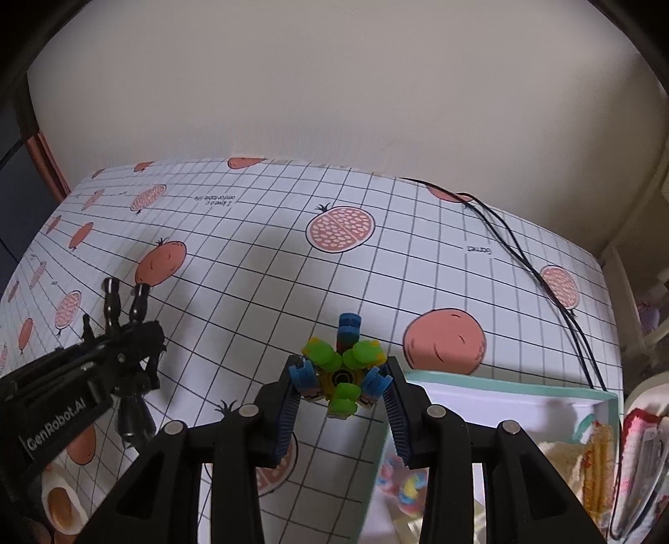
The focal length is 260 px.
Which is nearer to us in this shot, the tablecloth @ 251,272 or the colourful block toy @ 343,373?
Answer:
The colourful block toy sits closer.
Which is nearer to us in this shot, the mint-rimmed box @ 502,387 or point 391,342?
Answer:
The mint-rimmed box @ 502,387 sits closer.
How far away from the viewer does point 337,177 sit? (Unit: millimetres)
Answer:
That's 293 mm.
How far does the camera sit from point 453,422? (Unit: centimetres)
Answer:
Somewhere near 6.9 cm.
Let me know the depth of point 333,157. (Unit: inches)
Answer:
14.5 in.
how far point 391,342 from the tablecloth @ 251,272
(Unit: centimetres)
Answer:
roughly 13.3 cm
